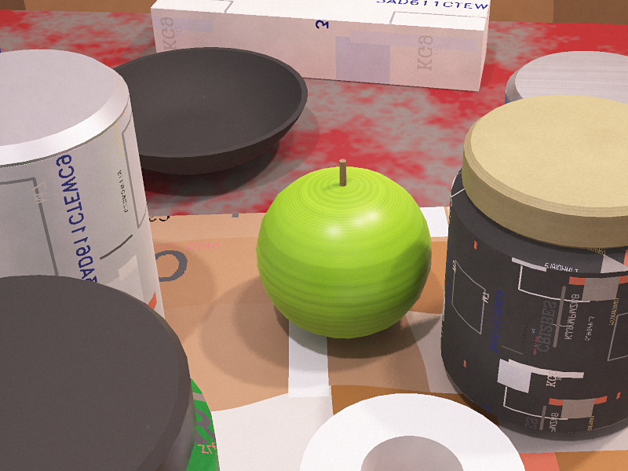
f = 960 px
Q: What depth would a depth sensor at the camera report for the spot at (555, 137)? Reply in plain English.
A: Estimated at 30.7 centimetres.
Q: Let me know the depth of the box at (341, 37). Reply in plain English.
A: Maybe 53.0 centimetres.
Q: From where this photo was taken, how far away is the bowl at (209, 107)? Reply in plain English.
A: 51.7 centimetres or so.
